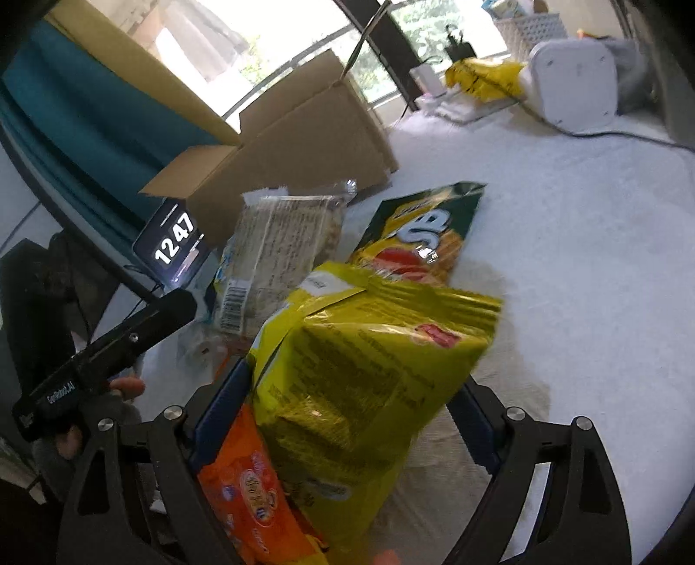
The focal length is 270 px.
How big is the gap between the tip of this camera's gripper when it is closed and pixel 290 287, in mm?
58

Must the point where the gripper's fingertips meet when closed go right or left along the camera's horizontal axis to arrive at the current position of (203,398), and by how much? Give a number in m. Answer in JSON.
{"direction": "left", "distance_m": 0.048}

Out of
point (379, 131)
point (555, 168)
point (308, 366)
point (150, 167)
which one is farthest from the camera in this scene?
point (150, 167)

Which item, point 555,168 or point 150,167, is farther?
point 150,167

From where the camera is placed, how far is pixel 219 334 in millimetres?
182

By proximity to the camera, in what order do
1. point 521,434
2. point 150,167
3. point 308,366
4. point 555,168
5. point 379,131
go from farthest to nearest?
point 150,167 > point 379,131 > point 555,168 > point 308,366 > point 521,434

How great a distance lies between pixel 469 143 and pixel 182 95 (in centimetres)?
54.3

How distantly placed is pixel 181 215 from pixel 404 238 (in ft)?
1.755

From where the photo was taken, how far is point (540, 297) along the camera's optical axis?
0.119m

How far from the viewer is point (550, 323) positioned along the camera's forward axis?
10.7 centimetres

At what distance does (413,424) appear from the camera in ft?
0.252

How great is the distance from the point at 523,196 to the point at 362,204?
0.170 meters

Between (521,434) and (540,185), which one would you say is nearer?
(521,434)

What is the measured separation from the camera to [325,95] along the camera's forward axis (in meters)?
0.219

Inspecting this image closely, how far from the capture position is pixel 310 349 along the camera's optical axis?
8.5cm

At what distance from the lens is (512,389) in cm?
10.3

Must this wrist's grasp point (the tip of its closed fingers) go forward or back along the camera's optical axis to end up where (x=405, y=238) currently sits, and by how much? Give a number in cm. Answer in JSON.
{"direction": "forward", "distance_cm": 4.6}

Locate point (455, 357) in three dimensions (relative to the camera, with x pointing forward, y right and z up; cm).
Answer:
(6.9, 3.2, -2.1)

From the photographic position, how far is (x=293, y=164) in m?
0.263

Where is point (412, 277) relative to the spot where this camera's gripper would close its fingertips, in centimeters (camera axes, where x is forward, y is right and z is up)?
(2.2, 3.9, 4.0)

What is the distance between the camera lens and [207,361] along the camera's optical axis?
10.70 inches

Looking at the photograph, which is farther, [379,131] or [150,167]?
[150,167]

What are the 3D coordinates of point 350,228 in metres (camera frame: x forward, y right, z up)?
(0.270, 0.008, 0.057)

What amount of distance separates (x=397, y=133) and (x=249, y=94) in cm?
183.1

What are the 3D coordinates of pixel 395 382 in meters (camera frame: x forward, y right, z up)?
(0.075, 0.016, -0.029)

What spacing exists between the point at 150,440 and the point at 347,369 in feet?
0.214

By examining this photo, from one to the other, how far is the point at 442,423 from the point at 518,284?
0.089 m
